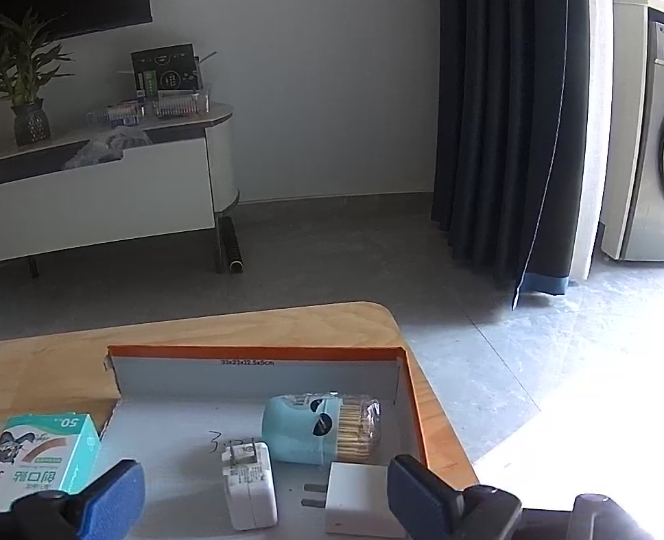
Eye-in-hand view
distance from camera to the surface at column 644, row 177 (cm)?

Maybe 137.4cm.

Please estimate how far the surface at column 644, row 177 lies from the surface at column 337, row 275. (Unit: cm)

The distance is about 102.3cm.

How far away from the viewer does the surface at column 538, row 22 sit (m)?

Maybe 0.991m.

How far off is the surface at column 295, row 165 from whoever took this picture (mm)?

Maybe 1654mm.

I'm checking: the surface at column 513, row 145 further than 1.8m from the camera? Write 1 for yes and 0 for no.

0

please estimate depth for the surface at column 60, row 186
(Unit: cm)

It's 106.6cm away.

